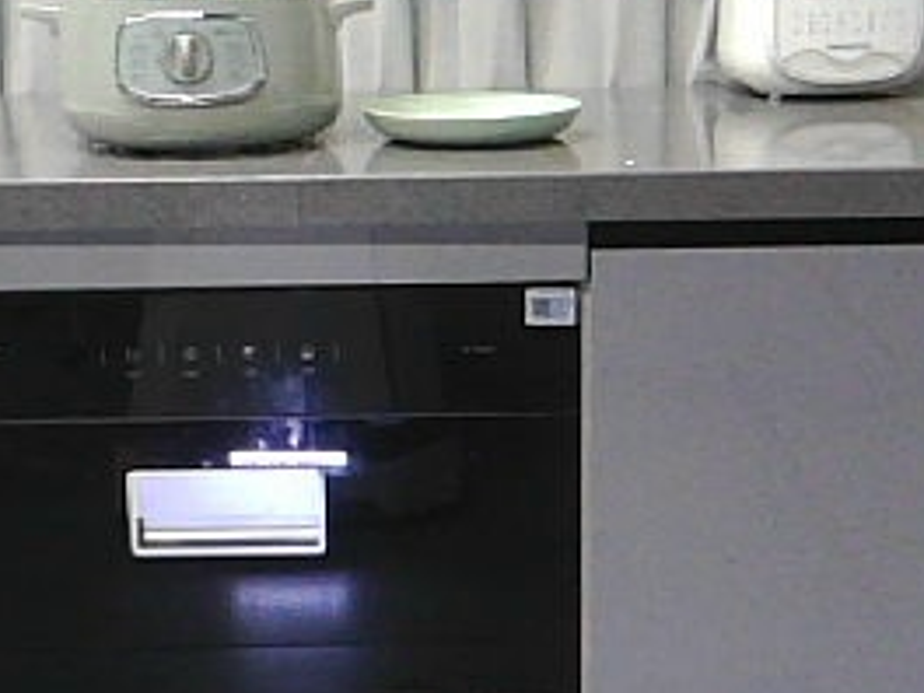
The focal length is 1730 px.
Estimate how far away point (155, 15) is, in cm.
139.8
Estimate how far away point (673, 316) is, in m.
1.382
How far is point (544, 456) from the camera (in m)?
1.423
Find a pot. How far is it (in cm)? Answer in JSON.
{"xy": [162, 68], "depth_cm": 140.3}
